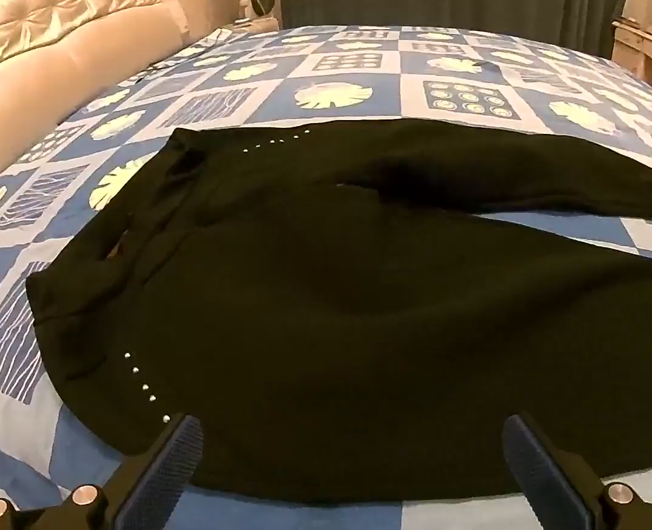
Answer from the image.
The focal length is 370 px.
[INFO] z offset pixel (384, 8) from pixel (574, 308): 2.23 m
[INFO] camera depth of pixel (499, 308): 0.21 m
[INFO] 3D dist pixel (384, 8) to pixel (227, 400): 3.15 m
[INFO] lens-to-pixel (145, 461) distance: 0.08 m
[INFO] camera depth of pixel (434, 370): 0.19 m
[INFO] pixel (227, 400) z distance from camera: 0.19 m
